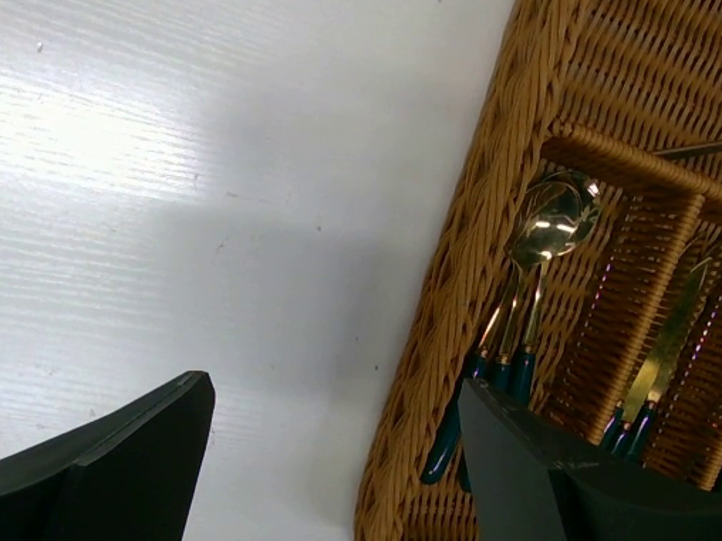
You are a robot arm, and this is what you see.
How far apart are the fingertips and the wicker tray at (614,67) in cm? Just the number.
25.4
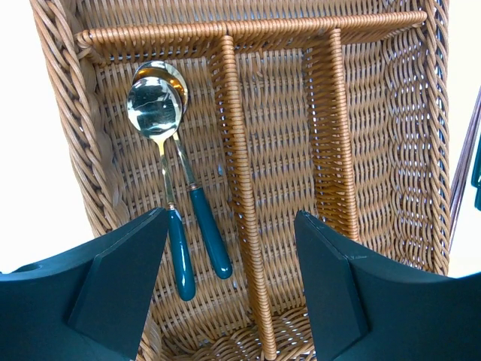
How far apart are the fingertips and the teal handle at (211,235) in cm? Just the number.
10.1
